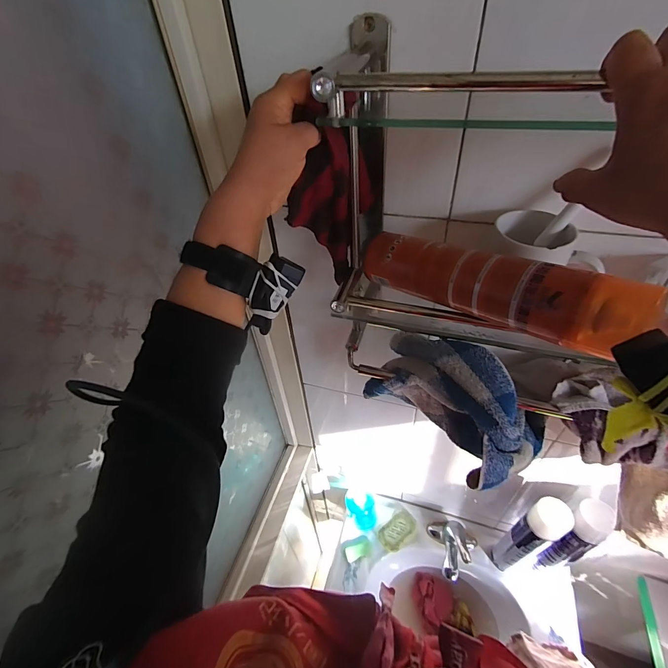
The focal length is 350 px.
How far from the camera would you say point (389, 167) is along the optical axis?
0.413 meters

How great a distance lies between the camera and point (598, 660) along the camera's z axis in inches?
48.39

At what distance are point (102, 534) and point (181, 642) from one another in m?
0.102

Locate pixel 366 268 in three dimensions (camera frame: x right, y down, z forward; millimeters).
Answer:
(40, -81, 435)

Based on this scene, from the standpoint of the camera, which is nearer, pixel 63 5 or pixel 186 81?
pixel 63 5

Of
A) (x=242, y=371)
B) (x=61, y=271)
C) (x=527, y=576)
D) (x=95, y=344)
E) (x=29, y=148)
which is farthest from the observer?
(x=527, y=576)

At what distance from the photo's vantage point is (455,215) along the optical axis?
16.81 inches

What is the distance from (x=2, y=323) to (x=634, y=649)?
184.9cm

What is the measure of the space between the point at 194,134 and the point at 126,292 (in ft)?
0.687

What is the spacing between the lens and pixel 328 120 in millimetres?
292

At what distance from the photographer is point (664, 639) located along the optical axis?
0.750 metres

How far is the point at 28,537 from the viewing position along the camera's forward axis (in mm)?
319

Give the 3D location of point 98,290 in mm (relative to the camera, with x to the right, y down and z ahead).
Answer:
(-230, -43, 343)

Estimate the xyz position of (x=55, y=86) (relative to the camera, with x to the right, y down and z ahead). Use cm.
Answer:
(-21.7, -19.2, 27.3)

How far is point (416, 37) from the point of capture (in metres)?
0.329

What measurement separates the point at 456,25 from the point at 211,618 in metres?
0.493

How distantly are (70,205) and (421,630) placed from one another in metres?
1.111

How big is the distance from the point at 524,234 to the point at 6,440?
52.5 cm

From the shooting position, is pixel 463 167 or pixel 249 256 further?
pixel 463 167

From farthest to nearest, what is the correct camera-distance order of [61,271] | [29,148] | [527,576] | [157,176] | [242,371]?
[527,576]
[242,371]
[157,176]
[61,271]
[29,148]

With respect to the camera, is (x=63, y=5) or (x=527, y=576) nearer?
(x=63, y=5)

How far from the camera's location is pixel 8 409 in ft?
0.938

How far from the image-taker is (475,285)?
32.8cm
